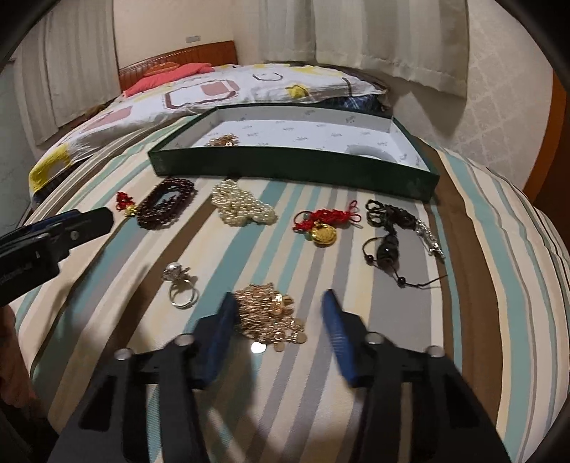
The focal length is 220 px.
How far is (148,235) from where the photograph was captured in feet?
0.552

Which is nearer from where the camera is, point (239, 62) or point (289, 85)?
point (289, 85)

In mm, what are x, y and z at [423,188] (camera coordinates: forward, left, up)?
(179, -147, 57)

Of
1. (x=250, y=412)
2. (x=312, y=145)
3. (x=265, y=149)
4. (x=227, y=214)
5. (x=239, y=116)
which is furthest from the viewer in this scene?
(x=239, y=116)

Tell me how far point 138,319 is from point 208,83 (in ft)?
2.748

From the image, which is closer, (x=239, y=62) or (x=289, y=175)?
(x=289, y=175)

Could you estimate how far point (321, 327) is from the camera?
0.116 m

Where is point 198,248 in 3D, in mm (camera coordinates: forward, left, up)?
(157, 60, -3)

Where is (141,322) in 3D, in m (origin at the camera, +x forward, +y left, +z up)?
(0.116, 0.089, -0.051)

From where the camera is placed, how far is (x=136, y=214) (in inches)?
7.31

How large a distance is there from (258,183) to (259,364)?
6.40 inches

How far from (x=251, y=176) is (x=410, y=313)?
0.624 feet

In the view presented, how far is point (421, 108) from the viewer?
0.616 metres

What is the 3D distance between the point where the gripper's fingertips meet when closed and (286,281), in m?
0.016

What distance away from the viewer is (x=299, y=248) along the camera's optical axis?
0.508 ft

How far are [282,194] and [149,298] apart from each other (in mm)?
141

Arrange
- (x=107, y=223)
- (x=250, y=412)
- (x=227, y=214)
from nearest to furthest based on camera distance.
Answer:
(x=250, y=412)
(x=107, y=223)
(x=227, y=214)

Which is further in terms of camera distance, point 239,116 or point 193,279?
point 239,116

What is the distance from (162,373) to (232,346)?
0.187 ft

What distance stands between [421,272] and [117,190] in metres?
0.349

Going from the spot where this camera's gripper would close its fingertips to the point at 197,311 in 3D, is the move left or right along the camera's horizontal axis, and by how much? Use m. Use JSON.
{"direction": "left", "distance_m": 0.050}

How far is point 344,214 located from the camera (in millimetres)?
164

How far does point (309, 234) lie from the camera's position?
0.162 meters

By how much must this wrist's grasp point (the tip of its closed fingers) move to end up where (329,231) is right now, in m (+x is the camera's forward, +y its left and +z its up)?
(0.027, -0.037, 0.046)

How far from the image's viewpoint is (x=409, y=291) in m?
0.126

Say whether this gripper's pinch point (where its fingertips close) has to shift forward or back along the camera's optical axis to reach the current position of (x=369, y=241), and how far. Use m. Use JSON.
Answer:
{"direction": "forward", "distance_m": 0.027}

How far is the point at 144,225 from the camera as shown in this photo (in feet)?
0.580
